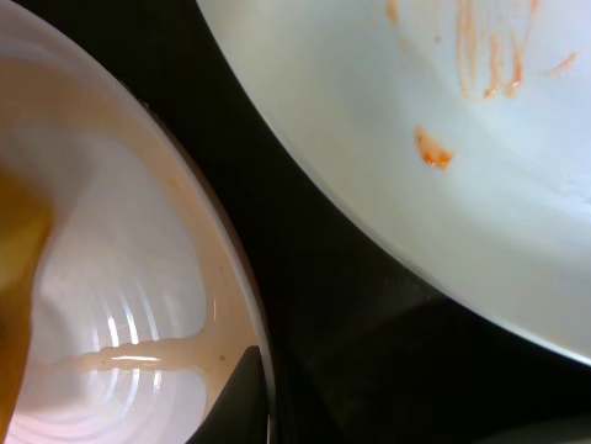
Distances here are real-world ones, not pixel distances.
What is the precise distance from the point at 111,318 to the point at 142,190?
0.128 ft

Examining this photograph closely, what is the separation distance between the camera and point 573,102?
6.8cm

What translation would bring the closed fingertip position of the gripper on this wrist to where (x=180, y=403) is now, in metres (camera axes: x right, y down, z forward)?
(-0.027, 0.017, 0.017)

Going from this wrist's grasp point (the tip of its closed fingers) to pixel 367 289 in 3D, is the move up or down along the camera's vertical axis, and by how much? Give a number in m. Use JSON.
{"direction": "up", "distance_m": 0.019}

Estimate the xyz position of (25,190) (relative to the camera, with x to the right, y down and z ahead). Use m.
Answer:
(-0.076, -0.009, 0.108)

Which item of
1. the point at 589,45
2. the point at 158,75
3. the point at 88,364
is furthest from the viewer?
the point at 88,364

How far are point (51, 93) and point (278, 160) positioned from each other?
0.062 m

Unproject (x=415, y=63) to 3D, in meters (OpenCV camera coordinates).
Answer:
(0.020, -0.027, 0.069)

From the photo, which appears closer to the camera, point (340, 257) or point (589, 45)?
point (589, 45)

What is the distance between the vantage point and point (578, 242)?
0.241 ft

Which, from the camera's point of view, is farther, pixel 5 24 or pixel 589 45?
pixel 5 24

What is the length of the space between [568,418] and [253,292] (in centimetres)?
7.2

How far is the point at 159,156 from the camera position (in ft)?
0.308

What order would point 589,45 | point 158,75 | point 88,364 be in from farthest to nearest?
point 88,364 → point 158,75 → point 589,45

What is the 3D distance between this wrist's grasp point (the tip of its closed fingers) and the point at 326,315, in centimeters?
1.8

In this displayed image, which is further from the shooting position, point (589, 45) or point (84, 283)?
point (84, 283)

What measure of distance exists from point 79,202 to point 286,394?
0.246 ft

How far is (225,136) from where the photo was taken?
9.0 cm

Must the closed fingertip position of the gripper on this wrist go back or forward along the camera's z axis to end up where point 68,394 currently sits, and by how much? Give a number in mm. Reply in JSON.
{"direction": "forward", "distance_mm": 25}

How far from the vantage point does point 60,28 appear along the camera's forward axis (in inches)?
3.66

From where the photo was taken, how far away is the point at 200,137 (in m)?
0.092

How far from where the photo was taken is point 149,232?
10.0cm

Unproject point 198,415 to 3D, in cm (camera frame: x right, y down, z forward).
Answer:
(-2.7, 5.4, 11.0)

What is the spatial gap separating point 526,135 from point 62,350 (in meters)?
0.129

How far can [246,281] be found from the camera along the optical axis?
0.096m

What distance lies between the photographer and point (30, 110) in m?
0.100
